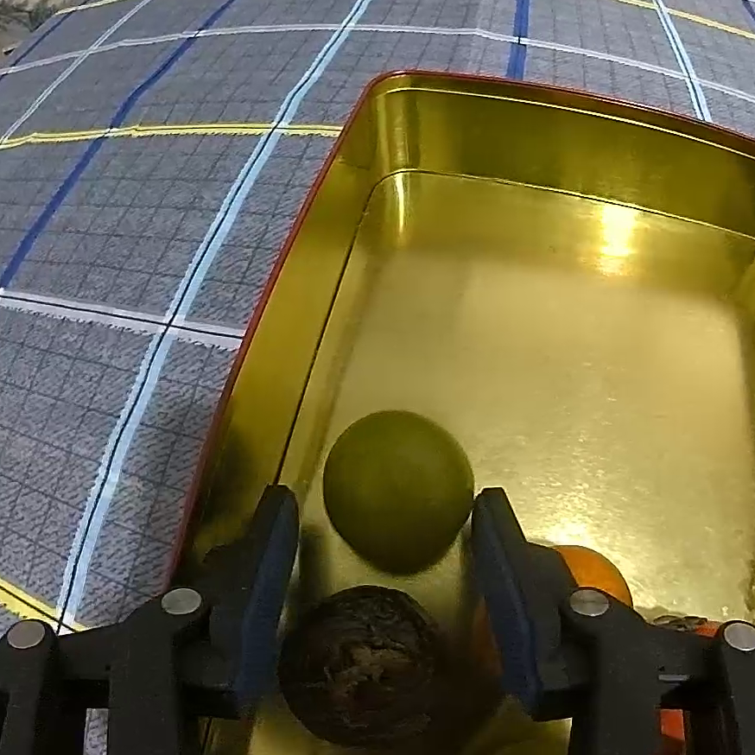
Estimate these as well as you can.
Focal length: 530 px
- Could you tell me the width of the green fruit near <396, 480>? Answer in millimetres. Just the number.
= 31
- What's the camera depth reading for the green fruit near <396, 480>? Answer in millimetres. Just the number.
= 97
